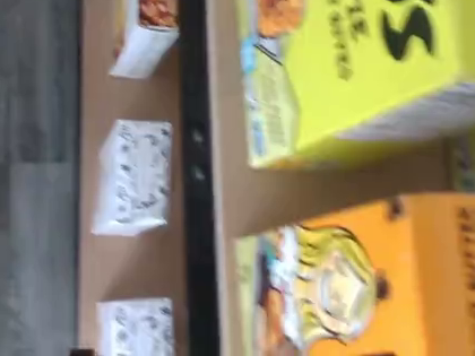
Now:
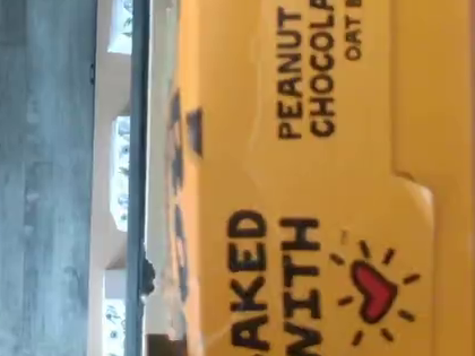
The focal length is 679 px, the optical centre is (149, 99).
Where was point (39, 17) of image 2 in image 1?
[21, 201]
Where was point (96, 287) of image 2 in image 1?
out of view
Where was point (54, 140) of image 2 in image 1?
[37, 325]
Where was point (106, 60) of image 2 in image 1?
[90, 242]
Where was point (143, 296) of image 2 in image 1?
out of view
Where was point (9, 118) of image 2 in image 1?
out of view
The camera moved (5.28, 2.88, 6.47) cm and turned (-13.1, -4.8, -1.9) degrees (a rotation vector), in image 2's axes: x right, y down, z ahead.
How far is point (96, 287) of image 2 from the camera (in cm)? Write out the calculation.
Match in image 1: out of view, so can't triangulate
Depth by eye ~ 89.8 cm
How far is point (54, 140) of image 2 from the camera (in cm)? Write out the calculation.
Match in image 1: (37, 325)
Lens distortion: small
Corrected for the turn = (37, 325) rotated by (13.1, 4.8, 1.9) degrees = (94, 158)
Shift in x = 94 - 54 = 40 px
Pixels from centre = 94 - 149 = -55 px
Depth = (focal length * move right - pixels from centre * move ahead) / shift = (679 * 5.28 - (-55) * 6.47) / 40 = (3585.12 - (-355.85)) / 40 = 3940.97 / 40 = 98.5 cm
